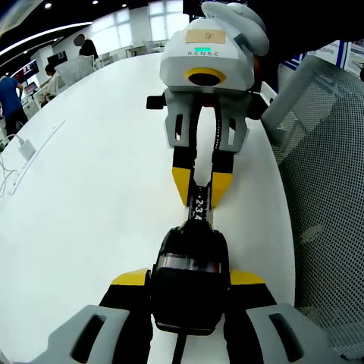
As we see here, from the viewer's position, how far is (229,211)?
18.4 cm

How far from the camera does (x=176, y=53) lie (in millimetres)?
79

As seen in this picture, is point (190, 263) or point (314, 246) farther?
point (314, 246)

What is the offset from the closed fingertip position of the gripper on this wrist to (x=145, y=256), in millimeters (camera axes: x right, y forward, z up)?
(-53, 47, -13)

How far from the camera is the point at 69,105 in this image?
19.84 inches

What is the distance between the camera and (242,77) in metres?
0.086

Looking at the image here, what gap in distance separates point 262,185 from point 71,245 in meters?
0.274

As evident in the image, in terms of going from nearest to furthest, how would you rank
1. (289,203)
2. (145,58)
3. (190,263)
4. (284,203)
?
(190,263), (284,203), (289,203), (145,58)

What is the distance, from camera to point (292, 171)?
0.729 feet

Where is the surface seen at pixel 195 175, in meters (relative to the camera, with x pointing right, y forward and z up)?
(0.018, 0.220, 0.009)

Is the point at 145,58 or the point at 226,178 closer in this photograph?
the point at 226,178

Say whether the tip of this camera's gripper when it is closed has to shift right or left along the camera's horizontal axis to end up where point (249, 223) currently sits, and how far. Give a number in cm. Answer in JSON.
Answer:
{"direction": "right", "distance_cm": 6.5}

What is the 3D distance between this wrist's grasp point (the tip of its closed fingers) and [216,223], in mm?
72

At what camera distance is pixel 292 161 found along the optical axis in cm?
22.6

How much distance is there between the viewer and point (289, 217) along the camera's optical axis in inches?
6.70

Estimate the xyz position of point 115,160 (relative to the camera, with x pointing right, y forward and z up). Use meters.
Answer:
(-0.111, 0.252, 0.037)

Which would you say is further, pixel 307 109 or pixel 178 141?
pixel 307 109

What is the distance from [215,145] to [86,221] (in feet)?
0.621

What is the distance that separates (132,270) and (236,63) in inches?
7.90

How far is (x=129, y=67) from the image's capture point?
0.804m

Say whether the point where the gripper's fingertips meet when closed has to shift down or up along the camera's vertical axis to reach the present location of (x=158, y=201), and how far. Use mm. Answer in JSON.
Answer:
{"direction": "up", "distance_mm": 41}

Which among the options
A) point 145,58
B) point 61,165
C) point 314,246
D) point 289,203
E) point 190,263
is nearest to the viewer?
point 190,263

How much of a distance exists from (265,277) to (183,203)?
126mm

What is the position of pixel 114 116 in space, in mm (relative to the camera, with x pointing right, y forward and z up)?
(-170, 355, 164)

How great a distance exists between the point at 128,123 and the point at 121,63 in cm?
118.6

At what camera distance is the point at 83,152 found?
277 mm

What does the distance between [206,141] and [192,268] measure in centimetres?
22.2
